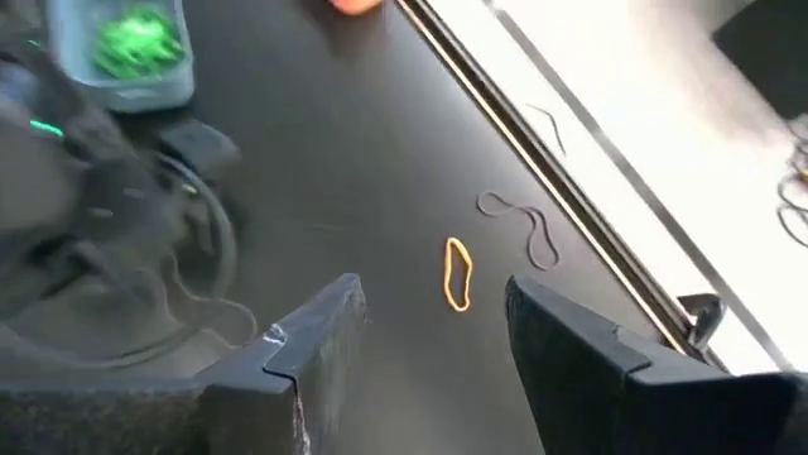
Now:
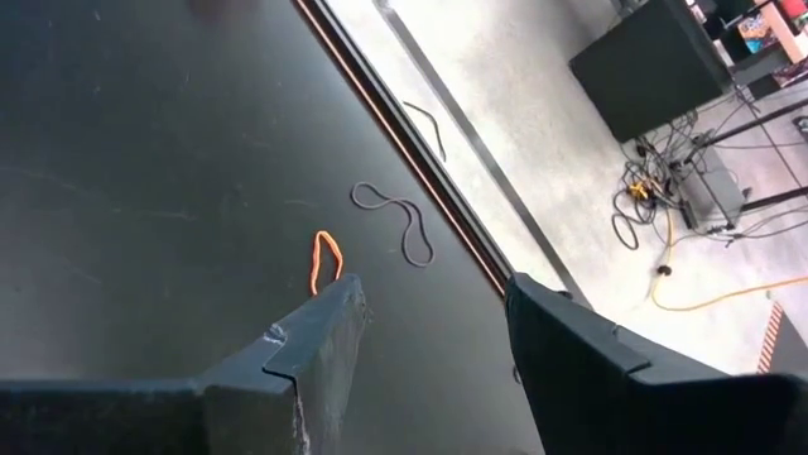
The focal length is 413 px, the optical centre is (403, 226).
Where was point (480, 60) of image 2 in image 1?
[601, 47]
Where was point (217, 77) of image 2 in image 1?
[358, 108]
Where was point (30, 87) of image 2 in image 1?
[230, 134]
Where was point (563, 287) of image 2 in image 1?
[712, 289]
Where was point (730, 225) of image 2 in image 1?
out of view
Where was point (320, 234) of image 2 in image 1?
[450, 241]
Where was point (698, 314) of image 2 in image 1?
out of view
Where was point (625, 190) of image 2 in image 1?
[796, 176]
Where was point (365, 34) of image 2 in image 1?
[477, 39]
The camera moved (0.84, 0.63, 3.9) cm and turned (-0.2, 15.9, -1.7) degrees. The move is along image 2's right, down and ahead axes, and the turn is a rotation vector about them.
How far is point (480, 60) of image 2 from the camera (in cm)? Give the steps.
In image 1: (601, 47)
Lens distortion: small
With the camera's turn undone = (601, 47) rotated by (0.2, -15.9, 1.7) degrees = (479, 65)
Disparity in y = 65 - 60 = 5 px, too small to triangulate
Estimated depth ≈ 207.2 cm
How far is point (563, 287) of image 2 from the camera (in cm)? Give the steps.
In image 1: (712, 289)
Lens distortion: small
With the camera's turn undone = (712, 289) rotated by (0.2, -15.9, 1.7) degrees = (559, 285)
Disparity in x = 559 - 563 = -4 px, too small to triangulate
Estimated depth ≈ 185.0 cm
